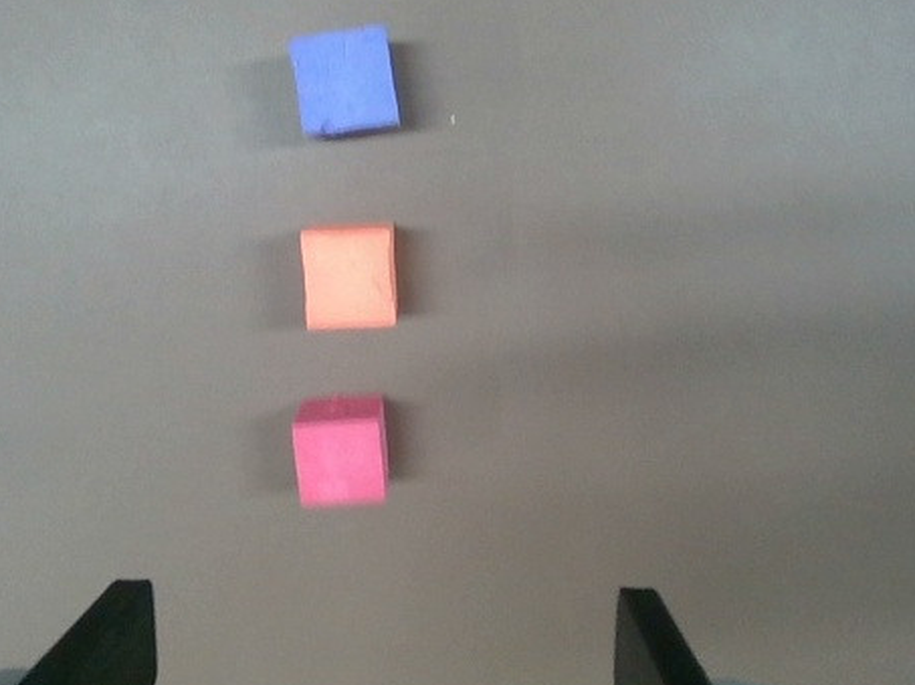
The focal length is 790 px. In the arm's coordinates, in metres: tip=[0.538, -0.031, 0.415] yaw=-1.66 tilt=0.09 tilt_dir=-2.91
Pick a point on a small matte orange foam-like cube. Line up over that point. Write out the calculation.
Small matte orange foam-like cube: pixel (352, 291)
Where the gripper would land: (407, 324)
Gap right in the picture ≈ -0.035 m
Gap up in the picture ≈ 0.032 m
Picture right, in the arm's axes = (cos(yaw), sin(yaw)) = (cos(-1.66), sin(-1.66)) = (-0.089, -0.996)
Picture up, in the arm's axes = (-sin(yaw), cos(yaw)) = (0.996, -0.089)
Move = gap right × picture right + gap up × picture up = -0.035 × (-0.089, -0.996) + 0.032 × (0.996, -0.089) = (0.035, 0.032) m
New position = tip + move = (0.538, -0.031) + (0.035, 0.032) = (0.573, 0.001) m
Length of the move = √(0.035² + 0.032²) = 0.047 m
Lined up before moving (within 0.02 m)? 0.047 ≥ 0.02, so no
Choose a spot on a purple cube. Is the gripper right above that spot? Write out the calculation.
Purple cube: pixel (342, 65)
Where the gripper would land: (407, 324)
Gap right in the picture ≈ -0.037 m
Gap up in the picture ≈ 0.173 m
Picture right, in the arm's axes = (cos(yaw), sin(yaw)) = (cos(-1.66), sin(-1.66)) = (-0.089, -0.996)
Picture up, in the arm's axes = (-sin(yaw), cos(yaw)) = (0.996, -0.089)
Move = gap right × picture right + gap up × picture up = -0.037 × (-0.089, -0.996) + 0.173 × (0.996, -0.089) = (0.176, 0.021) m
New position = tip + move = (0.538, -0.031) + (0.176, 0.021) = (0.714, -0.010) m
Length of the move = √(0.176² + 0.021²) = 0.177 m
Lined up (within 0.02 m)? 0.177 ≥ 0.02, so no
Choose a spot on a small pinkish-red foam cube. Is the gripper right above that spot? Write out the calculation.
Small pinkish-red foam cube: pixel (338, 433)
Where the gripper would land: (407, 324)
Gap right in the picture ≈ -0.048 m
Gap up in the picture ≈ -0.066 m
Picture right, in the arm's axes = (cos(yaw), sin(yaw)) = (cos(-1.66), sin(-1.66)) = (-0.089, -0.996)
Picture up, in the arm's axes = (-sin(yaw), cos(yaw)) = (0.996, -0.089)
Move = gap right × picture right + gap up × picture up = -0.048 × (-0.089, -0.996) + (-0.066) × (0.996, -0.089) = (-0.061, 0.054) m
New position = tip + move = (0.538, -0.031) + (-0.061, 0.054) = (0.477, 0.023) m
Length of the move = √((-0.061)² + 0.054²) = 0.081 m
Lined up (within 0.02 m)? 0.081 ≥ 0.02, so no
